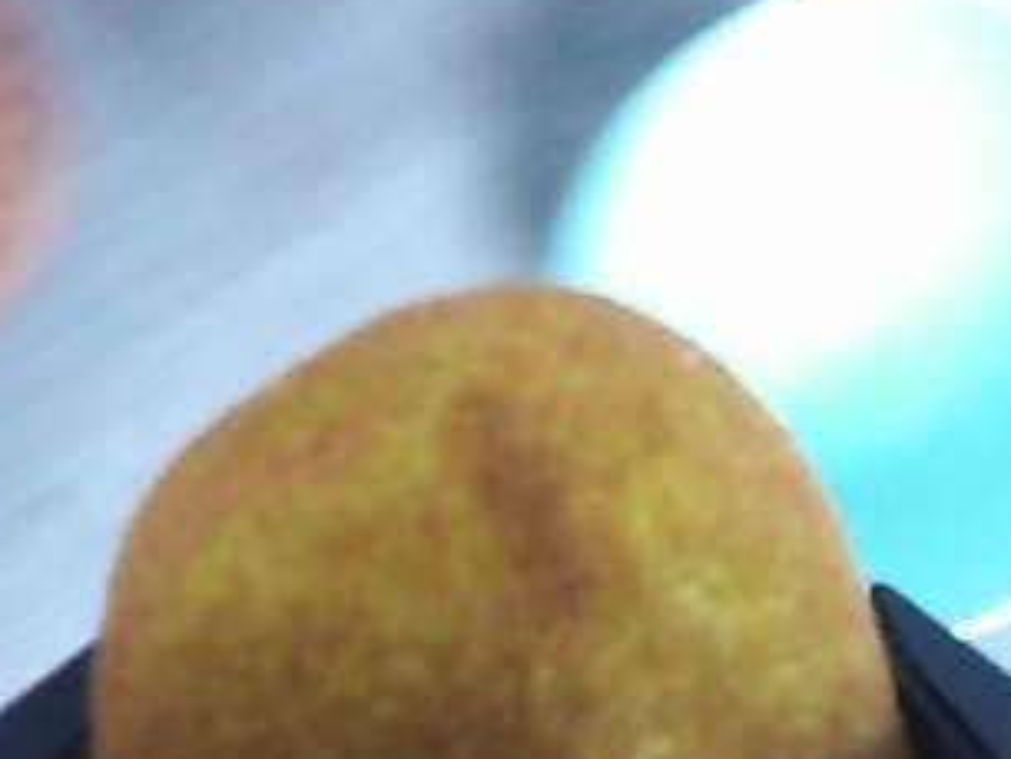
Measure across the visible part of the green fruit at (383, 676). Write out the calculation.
Physical size ≈ 4.9 cm
Opposite edges: (97, 676), (890, 676)
Size in the image = 890 - 97 = 793 px
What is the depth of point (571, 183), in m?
0.30
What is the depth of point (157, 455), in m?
0.29
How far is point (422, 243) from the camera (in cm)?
29.7
